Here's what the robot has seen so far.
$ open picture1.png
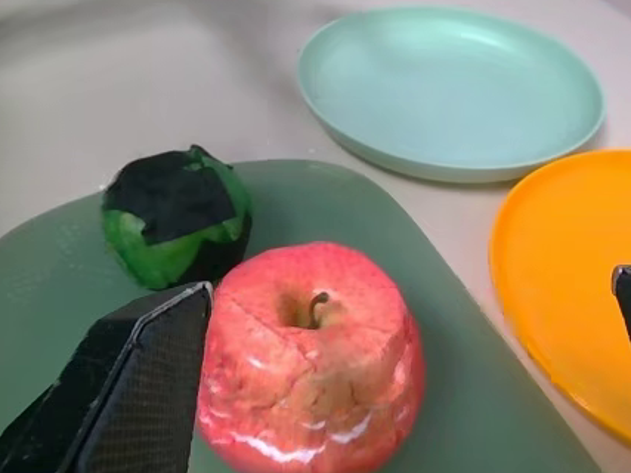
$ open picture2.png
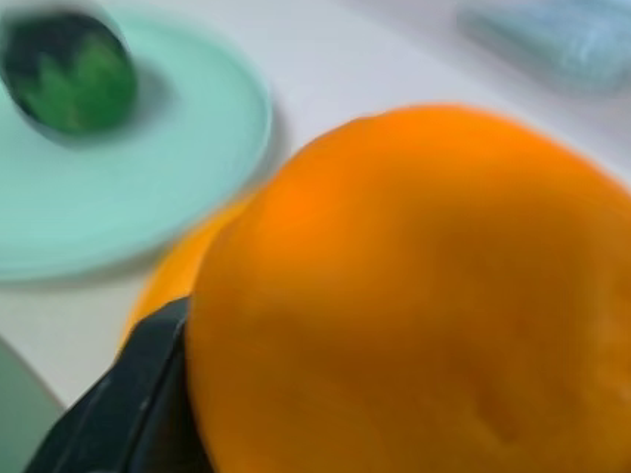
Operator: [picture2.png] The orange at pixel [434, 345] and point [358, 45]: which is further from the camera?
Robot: Point [358, 45].
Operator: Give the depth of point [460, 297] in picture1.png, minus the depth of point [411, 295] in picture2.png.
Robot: 7.9 inches.
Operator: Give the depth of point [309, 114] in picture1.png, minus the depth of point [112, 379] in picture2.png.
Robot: 11.9 inches.
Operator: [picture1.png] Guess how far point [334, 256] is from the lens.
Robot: 7.6 inches.
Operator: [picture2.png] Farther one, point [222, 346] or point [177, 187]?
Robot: Point [177, 187].
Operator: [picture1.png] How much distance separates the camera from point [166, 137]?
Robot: 13.7 inches.
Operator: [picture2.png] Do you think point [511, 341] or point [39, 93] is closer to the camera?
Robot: Point [511, 341].
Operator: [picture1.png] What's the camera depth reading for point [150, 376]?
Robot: 2.9 inches.
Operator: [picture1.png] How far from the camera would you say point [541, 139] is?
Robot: 13.7 inches.
